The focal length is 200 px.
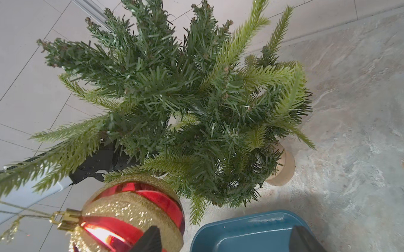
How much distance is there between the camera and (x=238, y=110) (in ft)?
0.698

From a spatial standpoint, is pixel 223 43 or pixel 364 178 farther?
pixel 364 178

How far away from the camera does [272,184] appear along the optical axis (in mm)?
406

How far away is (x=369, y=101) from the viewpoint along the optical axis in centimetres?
33.9

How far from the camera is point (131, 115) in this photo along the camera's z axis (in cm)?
20.9

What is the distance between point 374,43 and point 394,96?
0.124 m

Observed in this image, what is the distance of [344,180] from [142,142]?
1.102ft

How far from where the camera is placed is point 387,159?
0.290 meters

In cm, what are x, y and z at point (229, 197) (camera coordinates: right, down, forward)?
(3.3, 7.8, 23.4)

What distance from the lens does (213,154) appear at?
20.6 cm

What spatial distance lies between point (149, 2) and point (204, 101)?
0.108 meters

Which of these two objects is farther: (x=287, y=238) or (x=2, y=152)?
(x=2, y=152)

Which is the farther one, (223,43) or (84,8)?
(84,8)

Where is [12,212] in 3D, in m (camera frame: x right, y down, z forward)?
(-0.295, 0.126, 0.354)

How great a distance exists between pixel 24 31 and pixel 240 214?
799mm

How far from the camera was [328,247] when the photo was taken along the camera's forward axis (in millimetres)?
305

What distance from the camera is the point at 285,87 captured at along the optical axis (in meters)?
0.166
